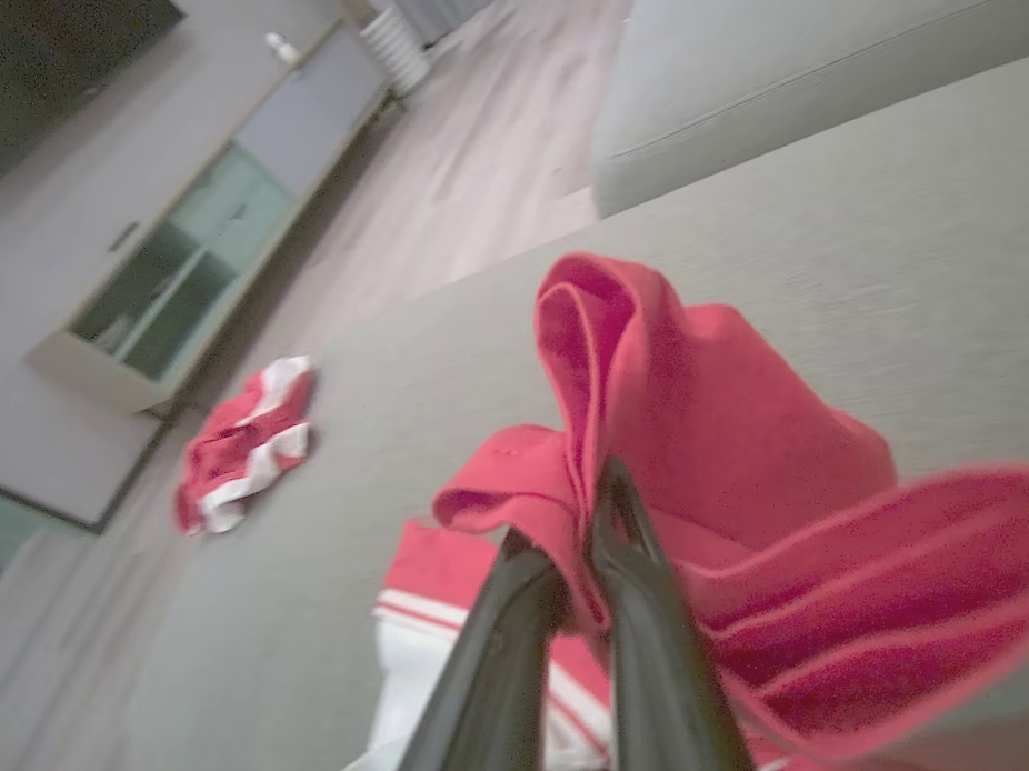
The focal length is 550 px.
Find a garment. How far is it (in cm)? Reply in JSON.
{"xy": [245, 449], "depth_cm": 53.0}
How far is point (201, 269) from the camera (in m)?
2.020
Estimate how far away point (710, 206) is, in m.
0.377
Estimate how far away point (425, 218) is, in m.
1.829
